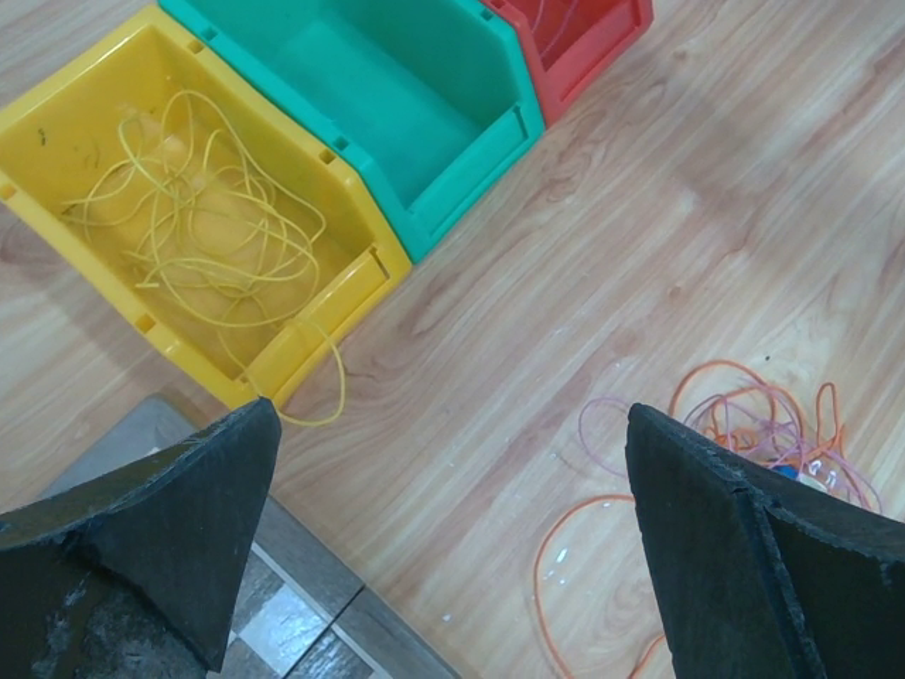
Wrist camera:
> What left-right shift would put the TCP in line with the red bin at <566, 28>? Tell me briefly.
3 inches to the right, approximately.
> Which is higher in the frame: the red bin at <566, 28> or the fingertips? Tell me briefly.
The red bin at <566, 28> is higher in the frame.
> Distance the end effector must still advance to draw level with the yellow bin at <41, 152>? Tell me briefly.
Looks like 7 inches.
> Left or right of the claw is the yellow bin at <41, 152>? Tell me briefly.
Looks like left.
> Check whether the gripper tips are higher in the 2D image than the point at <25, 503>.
Yes.
